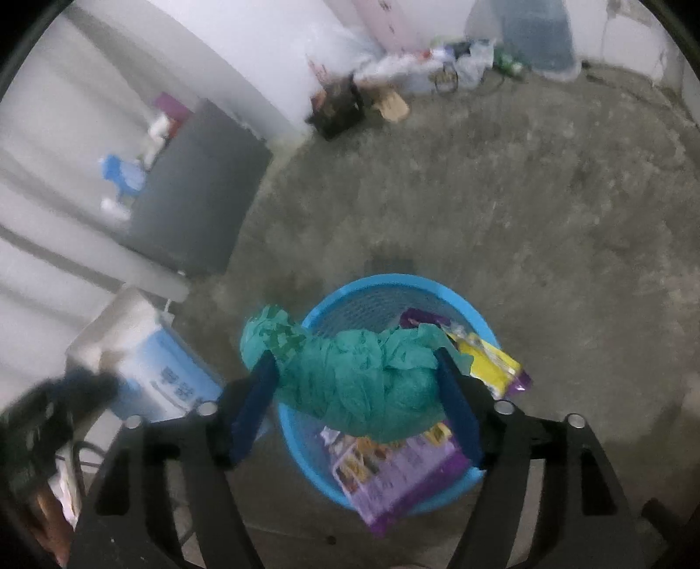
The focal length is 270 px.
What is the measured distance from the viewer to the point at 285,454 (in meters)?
0.494

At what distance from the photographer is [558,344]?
326 millimetres

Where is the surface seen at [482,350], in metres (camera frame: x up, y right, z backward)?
(-0.044, 0.093, -0.179)

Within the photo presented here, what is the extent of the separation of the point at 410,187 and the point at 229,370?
66.6cm

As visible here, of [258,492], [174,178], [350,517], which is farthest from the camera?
[174,178]

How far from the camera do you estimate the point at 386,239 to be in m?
0.558

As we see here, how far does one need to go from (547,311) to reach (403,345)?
377 millimetres

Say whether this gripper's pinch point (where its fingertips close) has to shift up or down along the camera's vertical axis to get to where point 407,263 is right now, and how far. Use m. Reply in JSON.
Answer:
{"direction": "up", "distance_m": 0.090}

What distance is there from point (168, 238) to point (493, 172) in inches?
35.02

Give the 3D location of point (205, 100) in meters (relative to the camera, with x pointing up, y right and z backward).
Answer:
(0.682, -0.537, -0.668)

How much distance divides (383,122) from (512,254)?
57.5cm

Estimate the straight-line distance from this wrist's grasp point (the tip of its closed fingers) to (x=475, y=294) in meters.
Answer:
0.360

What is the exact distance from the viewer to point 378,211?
59.4cm

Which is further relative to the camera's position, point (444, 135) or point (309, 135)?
point (309, 135)

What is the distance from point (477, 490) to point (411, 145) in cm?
75.8

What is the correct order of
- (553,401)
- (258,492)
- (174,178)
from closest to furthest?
(553,401)
(258,492)
(174,178)

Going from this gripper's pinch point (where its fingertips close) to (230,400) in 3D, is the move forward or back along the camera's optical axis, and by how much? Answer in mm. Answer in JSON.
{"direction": "back", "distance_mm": 54}

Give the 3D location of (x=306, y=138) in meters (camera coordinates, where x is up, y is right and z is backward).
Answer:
(0.587, -0.187, -0.903)

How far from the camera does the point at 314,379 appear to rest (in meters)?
0.105

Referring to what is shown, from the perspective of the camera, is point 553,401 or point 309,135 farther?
point 309,135

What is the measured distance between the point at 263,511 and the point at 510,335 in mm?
671

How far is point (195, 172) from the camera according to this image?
708 millimetres

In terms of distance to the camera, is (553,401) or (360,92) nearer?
(553,401)

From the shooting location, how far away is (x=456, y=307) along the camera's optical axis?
0.223 m

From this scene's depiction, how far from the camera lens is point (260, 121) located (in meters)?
0.867

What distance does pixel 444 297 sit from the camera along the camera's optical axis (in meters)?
0.231

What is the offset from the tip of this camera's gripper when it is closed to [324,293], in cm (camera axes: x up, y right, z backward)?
(3.2, -7.0, -46.3)
